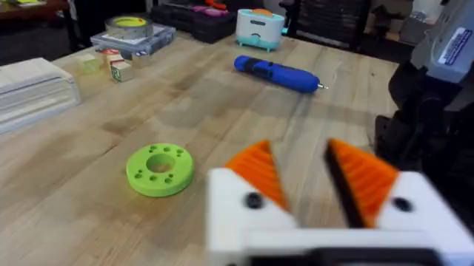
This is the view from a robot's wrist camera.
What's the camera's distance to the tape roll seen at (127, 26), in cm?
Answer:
It's roughly 65.1 cm from the lens.
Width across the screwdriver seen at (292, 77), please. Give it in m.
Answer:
Looks like 0.046 m.
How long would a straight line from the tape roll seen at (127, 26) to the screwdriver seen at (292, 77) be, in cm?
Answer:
Somewhere around 41.2 cm.
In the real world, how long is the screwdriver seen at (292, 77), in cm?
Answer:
22.2 cm end to end.
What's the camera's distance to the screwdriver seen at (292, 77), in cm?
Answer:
About 59.6 cm from the camera.
